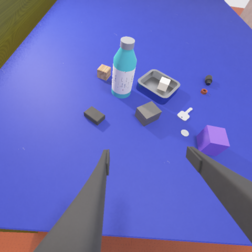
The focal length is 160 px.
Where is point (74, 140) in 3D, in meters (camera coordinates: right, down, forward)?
(-0.112, 0.031, 0.331)

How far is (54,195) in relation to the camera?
0.870 feet

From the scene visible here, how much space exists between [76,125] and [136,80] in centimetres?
23.1

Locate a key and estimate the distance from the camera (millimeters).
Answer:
(184, 115), 410 millimeters

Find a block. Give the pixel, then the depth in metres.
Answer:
(147, 113), 0.362 metres

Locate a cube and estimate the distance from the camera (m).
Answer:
(164,84), 0.437 m

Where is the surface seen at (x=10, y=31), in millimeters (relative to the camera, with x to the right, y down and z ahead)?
(-409, -335, 533)

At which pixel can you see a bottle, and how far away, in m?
[124,68], 0.347 m

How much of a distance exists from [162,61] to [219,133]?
331mm

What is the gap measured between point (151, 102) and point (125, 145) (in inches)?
4.91

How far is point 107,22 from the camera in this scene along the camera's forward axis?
0.676m

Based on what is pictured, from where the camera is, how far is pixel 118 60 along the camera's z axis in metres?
0.340

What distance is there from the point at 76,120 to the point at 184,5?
990 millimetres

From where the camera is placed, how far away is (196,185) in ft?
1.020

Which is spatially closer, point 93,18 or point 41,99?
point 41,99

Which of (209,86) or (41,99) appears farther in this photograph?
(209,86)

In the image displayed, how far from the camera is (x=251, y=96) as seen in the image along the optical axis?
0.496m

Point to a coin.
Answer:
[184,133]

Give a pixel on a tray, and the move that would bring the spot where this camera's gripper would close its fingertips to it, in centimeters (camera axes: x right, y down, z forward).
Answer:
(153, 83), offset (6.0, -15.4, 31.9)

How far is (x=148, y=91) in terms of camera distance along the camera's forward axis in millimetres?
424

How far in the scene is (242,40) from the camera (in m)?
0.725

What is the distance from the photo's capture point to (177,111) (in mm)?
420

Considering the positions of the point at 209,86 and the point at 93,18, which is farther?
the point at 93,18
